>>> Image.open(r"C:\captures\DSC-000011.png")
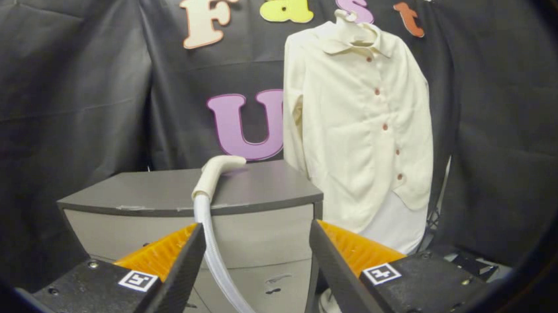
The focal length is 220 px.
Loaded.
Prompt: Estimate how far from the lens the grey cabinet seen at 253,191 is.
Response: 0.375 metres

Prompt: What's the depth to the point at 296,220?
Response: 0.335 metres

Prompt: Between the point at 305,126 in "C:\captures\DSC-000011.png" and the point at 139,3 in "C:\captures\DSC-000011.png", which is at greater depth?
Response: The point at 139,3 in "C:\captures\DSC-000011.png"

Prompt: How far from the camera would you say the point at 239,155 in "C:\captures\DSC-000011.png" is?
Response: 0.842 metres

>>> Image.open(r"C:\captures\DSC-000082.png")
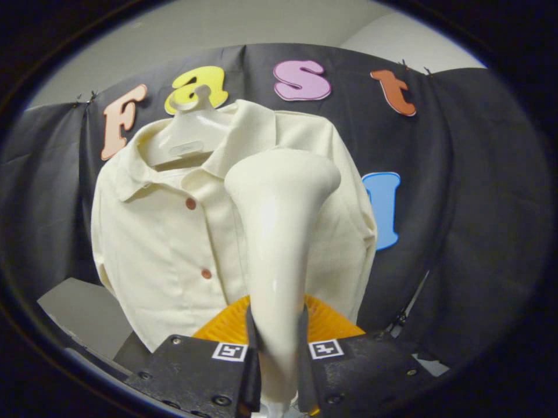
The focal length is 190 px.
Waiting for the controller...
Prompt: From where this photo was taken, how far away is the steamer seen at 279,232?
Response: 0.108 metres

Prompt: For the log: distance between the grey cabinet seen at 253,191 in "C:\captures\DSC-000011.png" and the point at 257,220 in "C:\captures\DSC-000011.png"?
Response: 0.069 metres

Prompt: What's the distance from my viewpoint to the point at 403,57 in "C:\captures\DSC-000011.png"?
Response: 0.484 metres

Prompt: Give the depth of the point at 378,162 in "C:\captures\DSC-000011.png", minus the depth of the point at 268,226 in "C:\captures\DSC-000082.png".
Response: 0.374 metres

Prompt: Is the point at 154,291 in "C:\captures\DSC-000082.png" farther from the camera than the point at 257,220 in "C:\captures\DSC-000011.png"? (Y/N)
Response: N

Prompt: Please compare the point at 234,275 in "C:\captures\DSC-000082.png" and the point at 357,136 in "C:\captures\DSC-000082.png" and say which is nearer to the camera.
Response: The point at 234,275 in "C:\captures\DSC-000082.png"

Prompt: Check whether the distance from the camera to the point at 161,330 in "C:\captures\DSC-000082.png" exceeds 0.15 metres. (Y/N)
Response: Y

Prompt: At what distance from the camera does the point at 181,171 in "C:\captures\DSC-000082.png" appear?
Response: 0.192 metres

